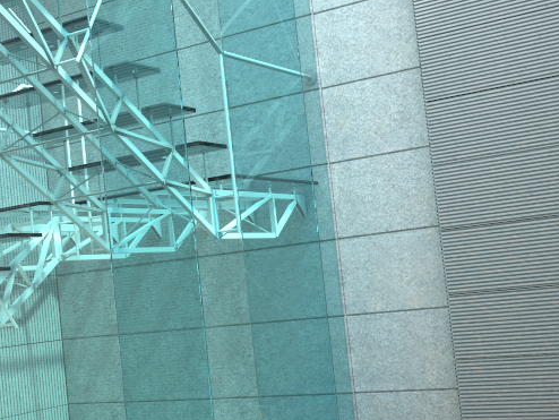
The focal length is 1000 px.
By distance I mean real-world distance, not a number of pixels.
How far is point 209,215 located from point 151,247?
0.74 meters

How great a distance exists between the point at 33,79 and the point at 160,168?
1.76 ft

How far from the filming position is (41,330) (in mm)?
3290

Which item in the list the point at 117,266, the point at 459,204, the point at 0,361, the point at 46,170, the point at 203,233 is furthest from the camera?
the point at 459,204

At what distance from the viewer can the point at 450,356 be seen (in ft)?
16.4

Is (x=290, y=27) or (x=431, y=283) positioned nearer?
(x=290, y=27)

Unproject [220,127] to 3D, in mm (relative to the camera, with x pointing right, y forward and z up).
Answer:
(-265, 4450, 366)

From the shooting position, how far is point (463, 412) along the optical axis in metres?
4.77

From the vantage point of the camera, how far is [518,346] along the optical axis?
15.3 feet

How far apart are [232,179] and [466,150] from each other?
3.76 ft

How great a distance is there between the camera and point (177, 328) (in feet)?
11.5

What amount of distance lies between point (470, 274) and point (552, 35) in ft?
3.77

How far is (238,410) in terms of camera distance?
4.27 meters

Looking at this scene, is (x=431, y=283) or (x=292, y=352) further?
(x=431, y=283)

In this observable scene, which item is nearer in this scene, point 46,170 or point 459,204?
point 46,170

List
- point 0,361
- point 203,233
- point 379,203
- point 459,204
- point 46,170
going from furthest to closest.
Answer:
point 379,203, point 459,204, point 203,233, point 46,170, point 0,361

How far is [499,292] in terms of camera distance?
4.71 m

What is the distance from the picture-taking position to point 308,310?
4.32 m

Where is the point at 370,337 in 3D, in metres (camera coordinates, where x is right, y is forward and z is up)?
(0.47, 5.21, -0.66)

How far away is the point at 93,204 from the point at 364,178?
1981 millimetres

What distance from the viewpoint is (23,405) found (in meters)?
3.17

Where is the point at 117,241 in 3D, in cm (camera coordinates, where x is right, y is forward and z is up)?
(-60, 365, -12)

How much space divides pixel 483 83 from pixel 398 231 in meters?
0.87
